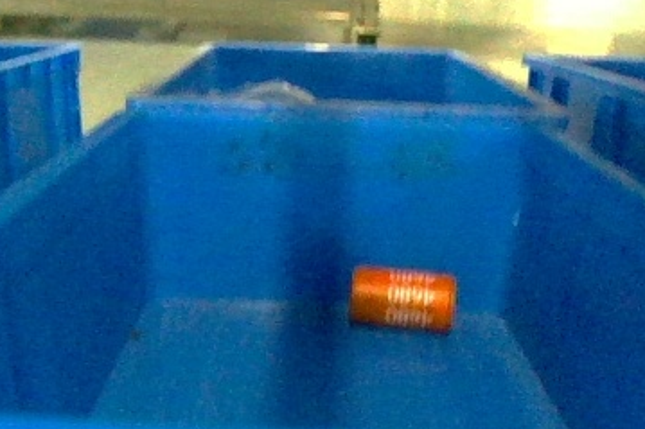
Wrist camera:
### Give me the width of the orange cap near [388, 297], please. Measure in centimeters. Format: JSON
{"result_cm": 4}

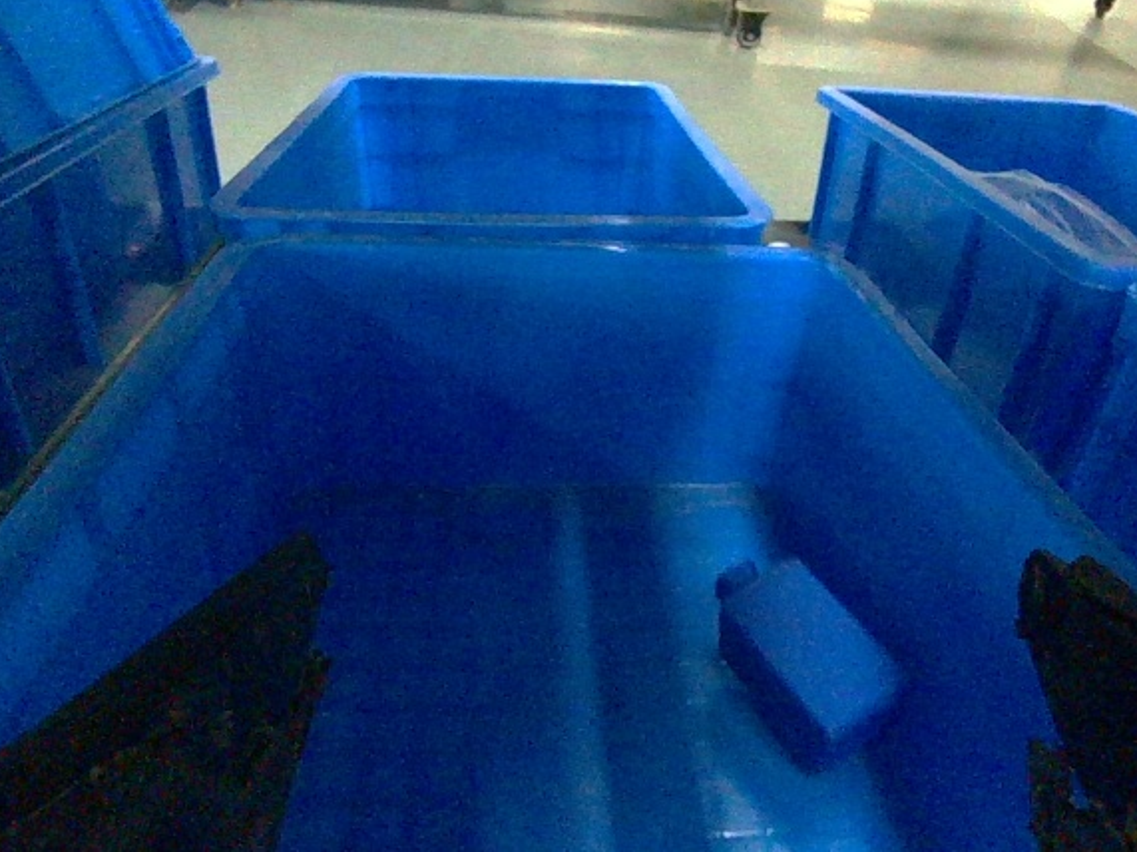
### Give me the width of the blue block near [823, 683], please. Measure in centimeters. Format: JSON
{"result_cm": 6}

